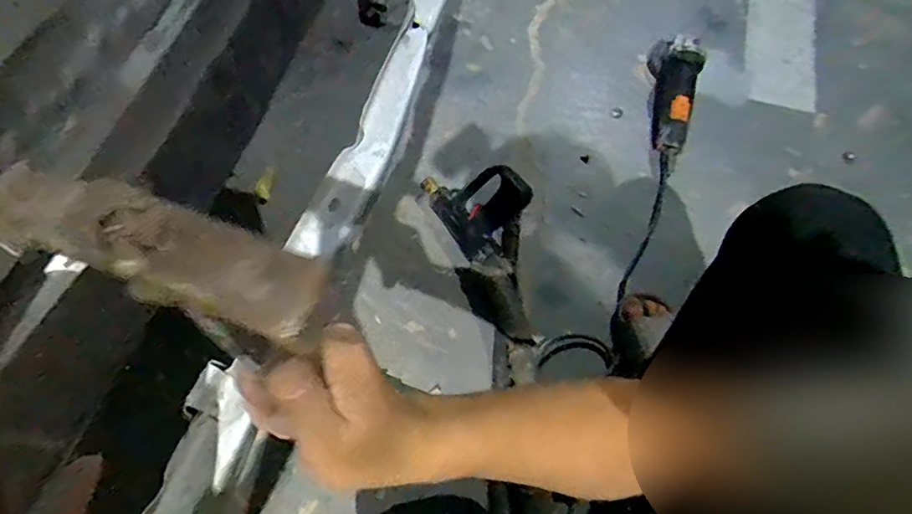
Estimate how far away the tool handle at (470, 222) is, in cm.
83.7
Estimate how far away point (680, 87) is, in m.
0.896
